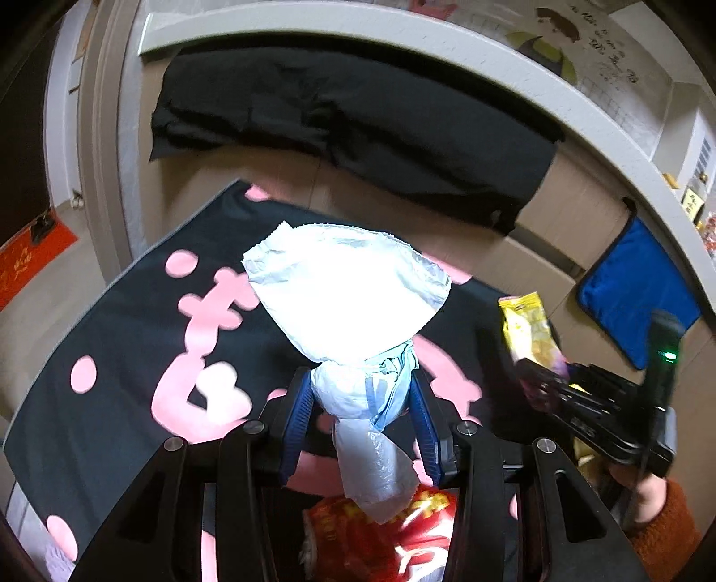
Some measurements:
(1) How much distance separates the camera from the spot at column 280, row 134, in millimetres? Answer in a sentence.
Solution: The spot at column 280, row 134 lies at roughly 307 mm from the camera.
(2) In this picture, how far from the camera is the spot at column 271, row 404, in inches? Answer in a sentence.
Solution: Measured from the camera, the spot at column 271, row 404 is 3.5 in away.
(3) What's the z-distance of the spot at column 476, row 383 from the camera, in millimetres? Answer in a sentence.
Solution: From where the picture was taken, the spot at column 476, row 383 is about 267 mm away.
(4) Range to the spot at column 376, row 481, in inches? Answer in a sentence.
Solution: The spot at column 376, row 481 appears at a camera distance of 3.7 in.
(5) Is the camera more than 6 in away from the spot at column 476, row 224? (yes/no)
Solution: yes
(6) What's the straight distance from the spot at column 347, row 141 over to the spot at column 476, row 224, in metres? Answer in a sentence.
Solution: Taking depth into account, the spot at column 347, row 141 and the spot at column 476, row 224 are 0.199 m apart.
